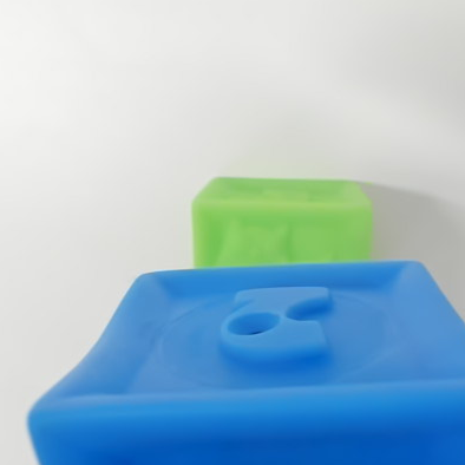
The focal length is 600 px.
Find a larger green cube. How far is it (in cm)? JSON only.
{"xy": [248, 220], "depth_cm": 17.8}
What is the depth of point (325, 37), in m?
0.212
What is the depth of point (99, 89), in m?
0.216
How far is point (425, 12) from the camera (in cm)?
21.0
